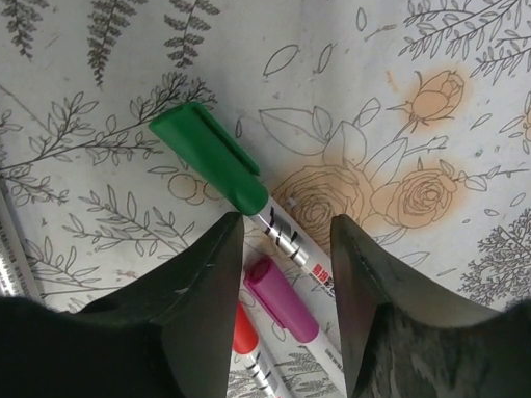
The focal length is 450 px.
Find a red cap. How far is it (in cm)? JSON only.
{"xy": [246, 335], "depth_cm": 17.1}
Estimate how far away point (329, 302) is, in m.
0.18
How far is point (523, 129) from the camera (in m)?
0.17
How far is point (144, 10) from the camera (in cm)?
11.6
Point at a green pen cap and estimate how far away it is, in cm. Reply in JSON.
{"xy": [185, 126], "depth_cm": 12.5}
